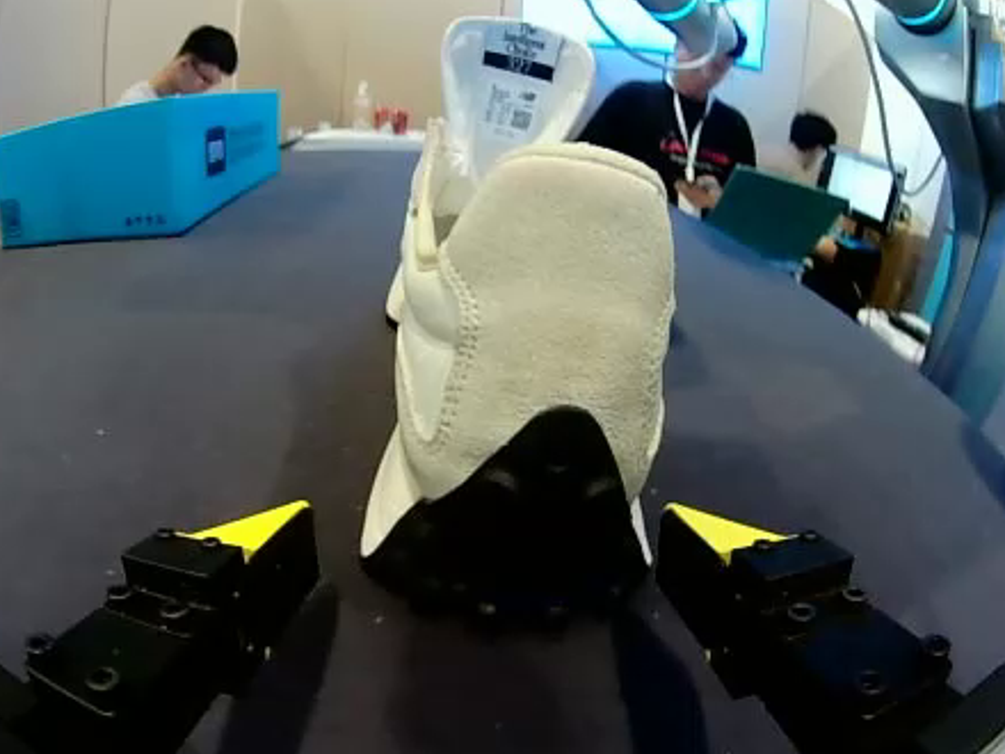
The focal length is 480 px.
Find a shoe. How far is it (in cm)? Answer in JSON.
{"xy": [503, 512], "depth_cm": 10.5}
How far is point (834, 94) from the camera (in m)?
1.99
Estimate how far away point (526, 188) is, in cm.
9.9
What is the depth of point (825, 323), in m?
0.35
